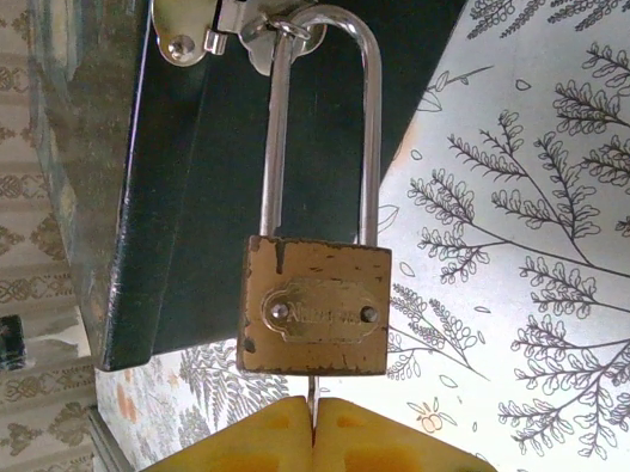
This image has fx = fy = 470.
shallower of the padlock seen at column 312, row 304 and pixel column 14, row 142: the padlock seen at column 312, row 304
pixel column 148, row 161 observed depth: 105 mm
3D dist pixel column 148, row 161 to pixel column 465, row 394: 110 mm
pixel column 286, row 313 distance to camera: 86 mm
far object pixel column 465, row 394 vs pixel column 445, row 465: pixel column 465, row 394
estimated depth of pixel column 4, row 350: 484 mm
